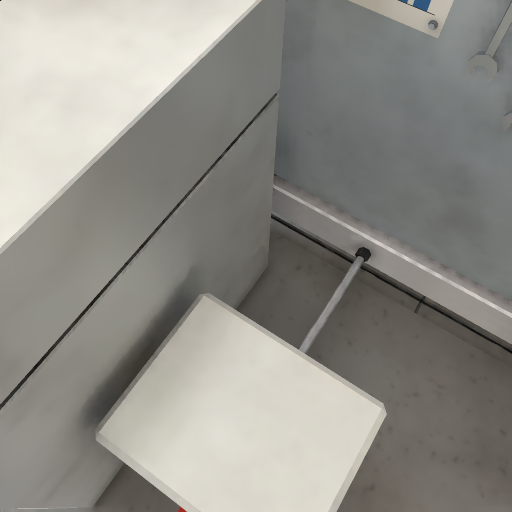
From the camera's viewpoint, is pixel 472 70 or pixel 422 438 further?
pixel 422 438

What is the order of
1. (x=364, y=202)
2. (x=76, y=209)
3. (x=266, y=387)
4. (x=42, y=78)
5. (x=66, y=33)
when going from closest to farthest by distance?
(x=76, y=209) < (x=42, y=78) < (x=66, y=33) < (x=266, y=387) < (x=364, y=202)

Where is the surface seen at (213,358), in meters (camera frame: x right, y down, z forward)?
(-0.047, 0.114, 0.535)

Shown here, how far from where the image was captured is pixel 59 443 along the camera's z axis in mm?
510

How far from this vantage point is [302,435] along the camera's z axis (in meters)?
0.50

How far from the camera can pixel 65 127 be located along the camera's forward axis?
0.34 m

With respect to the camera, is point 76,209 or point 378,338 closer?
point 76,209

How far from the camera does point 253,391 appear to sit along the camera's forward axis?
1.702 ft

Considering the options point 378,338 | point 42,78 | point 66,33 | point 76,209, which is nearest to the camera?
point 76,209

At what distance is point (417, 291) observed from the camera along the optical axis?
32.69 inches

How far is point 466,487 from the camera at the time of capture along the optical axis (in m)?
0.76

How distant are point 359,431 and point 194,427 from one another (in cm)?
17.2

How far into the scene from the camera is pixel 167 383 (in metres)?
0.52

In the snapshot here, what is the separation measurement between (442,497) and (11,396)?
664 millimetres

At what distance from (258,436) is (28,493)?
251 millimetres

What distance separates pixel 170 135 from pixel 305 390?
30.2 centimetres

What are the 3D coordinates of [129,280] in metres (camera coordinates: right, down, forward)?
(-0.120, 0.023, 0.457)

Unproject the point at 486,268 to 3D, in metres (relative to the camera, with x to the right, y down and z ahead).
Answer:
(0.338, 0.018, 0.705)

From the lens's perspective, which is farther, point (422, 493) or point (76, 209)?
point (422, 493)

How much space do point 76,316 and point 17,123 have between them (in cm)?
16.1

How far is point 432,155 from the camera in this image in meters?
0.60

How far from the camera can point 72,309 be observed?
39.5 centimetres

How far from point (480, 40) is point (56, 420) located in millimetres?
551
